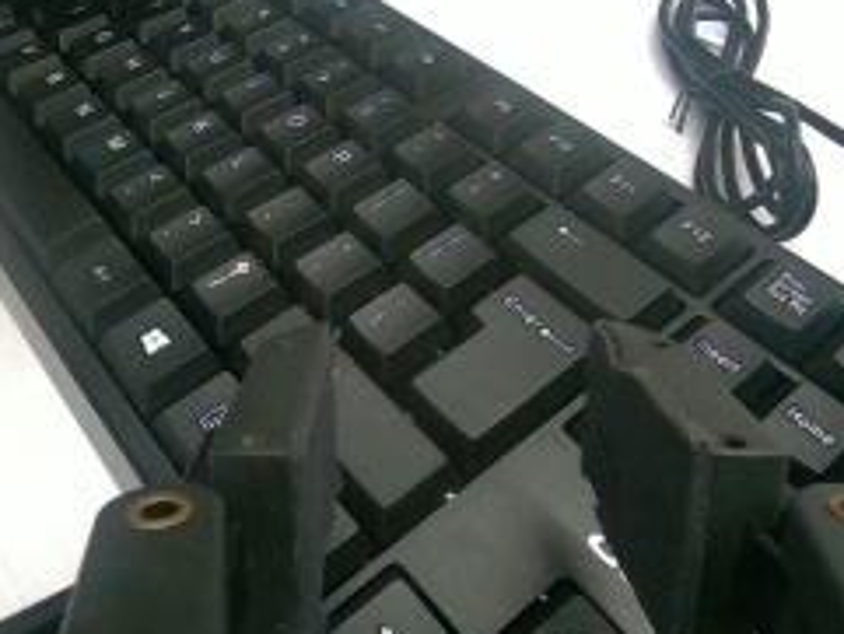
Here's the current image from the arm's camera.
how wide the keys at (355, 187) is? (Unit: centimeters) approx. 1.6 cm
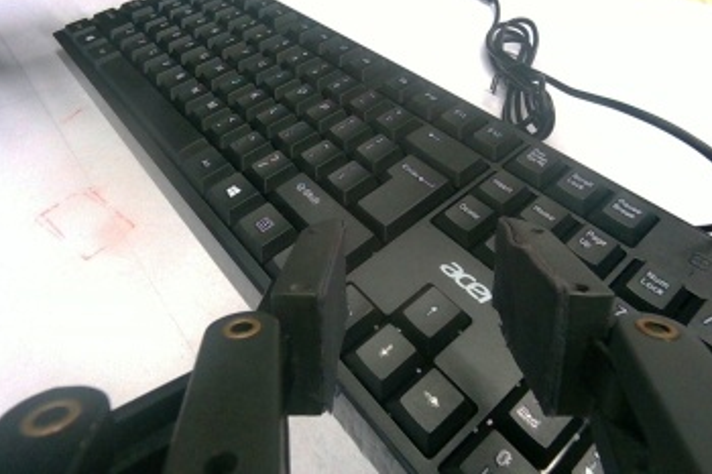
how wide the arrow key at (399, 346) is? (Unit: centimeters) approx. 1.7 cm
